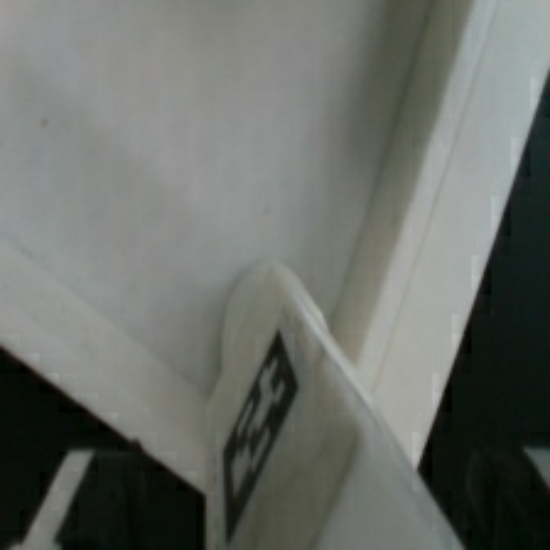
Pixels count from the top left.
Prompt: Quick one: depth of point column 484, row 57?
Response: approx. 11.1 centimeters

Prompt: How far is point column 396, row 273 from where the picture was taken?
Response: approx. 11.4 centimeters

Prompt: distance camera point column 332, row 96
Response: approx. 13.2 centimeters

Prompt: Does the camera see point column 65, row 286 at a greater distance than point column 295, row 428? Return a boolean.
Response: true

